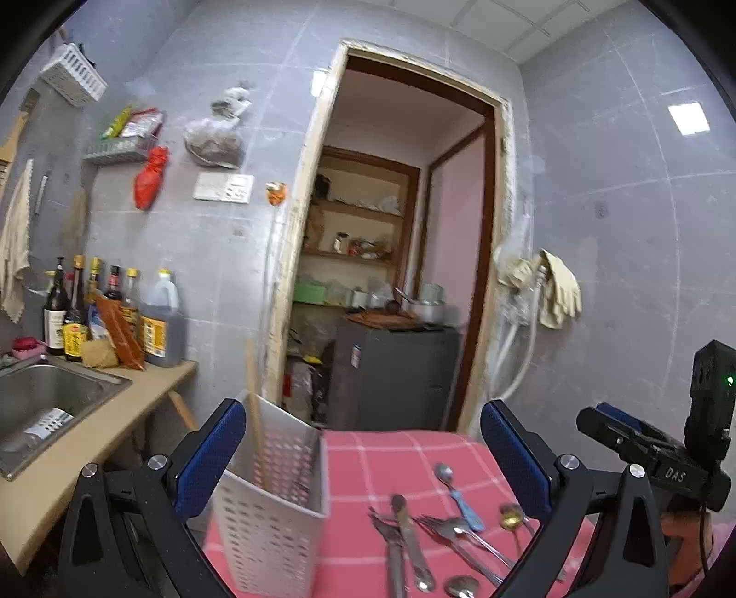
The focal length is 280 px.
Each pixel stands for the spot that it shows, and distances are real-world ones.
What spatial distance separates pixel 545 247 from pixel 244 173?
3.349 ft

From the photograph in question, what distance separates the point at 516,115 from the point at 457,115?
82.1 centimetres

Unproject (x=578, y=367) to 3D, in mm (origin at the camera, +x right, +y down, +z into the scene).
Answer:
(644, 141, 663)

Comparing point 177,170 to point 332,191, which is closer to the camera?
point 177,170

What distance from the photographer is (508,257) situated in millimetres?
874

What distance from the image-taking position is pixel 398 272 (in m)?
2.13

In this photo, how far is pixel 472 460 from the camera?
428 mm

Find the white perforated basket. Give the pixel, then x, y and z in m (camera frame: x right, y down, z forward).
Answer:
[272, 515], at (-0.055, 0.118, 0.135)

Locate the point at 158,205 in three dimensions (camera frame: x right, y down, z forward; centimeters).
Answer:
(-60.7, -34.2, 62.7)

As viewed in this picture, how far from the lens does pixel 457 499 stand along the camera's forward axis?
32.9 centimetres

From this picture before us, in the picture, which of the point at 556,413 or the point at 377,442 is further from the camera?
the point at 556,413

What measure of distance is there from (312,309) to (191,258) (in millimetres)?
1454

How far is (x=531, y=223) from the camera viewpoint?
2.931 ft

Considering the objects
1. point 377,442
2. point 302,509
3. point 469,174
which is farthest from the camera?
point 469,174

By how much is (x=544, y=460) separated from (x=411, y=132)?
7.742 ft

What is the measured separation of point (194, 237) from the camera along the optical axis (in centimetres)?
67.2

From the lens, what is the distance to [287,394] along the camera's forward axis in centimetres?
164.5

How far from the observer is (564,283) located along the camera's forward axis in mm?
689
